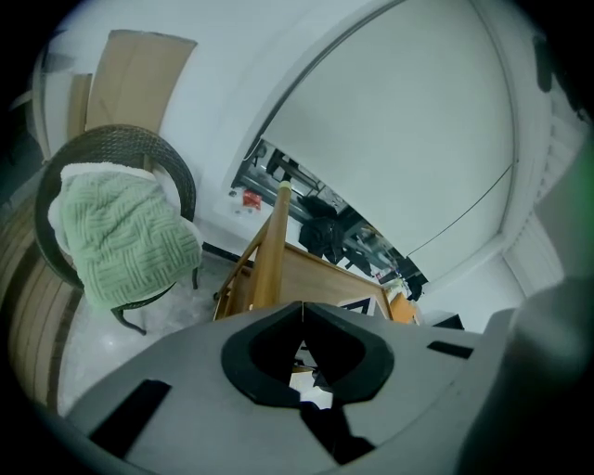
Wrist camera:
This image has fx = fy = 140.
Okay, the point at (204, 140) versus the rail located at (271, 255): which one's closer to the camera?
The rail located at (271, 255).

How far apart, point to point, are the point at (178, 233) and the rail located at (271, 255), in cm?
About 34.3 cm.

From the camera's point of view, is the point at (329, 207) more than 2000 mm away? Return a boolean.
False

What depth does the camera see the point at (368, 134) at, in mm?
About 576 mm.

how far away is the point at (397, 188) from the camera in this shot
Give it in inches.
About 30.8 in.

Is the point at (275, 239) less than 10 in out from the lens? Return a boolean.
True

